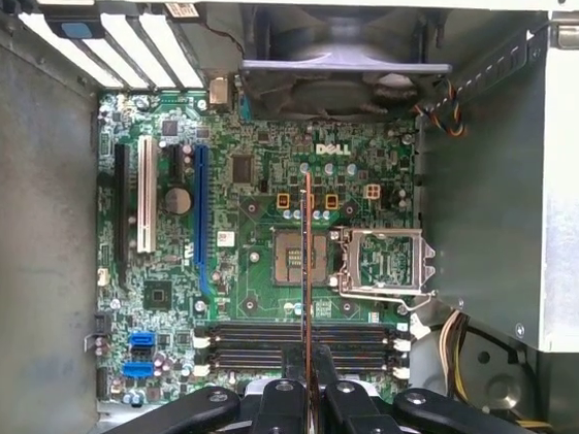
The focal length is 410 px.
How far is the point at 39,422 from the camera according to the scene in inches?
9.47

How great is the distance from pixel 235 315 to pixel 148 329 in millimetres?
70

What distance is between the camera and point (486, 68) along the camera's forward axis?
222mm

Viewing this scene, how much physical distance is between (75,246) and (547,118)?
291mm

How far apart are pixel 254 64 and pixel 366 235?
0.180m

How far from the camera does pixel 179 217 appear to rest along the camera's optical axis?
0.313 metres

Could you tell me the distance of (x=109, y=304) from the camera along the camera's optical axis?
0.309 m

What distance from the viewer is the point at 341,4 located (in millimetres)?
159

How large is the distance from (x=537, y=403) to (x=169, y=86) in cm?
38.0

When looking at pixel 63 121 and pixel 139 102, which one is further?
pixel 139 102

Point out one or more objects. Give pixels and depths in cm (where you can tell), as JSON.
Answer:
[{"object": "motherboard", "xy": [257, 177], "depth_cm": 31.5}, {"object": "ram", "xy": [307, 248]}]

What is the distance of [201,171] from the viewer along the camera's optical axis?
30.3cm

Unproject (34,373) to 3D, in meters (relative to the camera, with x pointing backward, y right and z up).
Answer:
(-0.236, -0.154, -0.095)

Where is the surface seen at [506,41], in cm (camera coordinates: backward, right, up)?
(-19.9, 10.3, 8.4)

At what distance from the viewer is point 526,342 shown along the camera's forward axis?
18.5 centimetres

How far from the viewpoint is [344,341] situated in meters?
0.311

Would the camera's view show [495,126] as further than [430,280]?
No

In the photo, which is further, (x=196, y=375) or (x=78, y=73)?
(x=196, y=375)
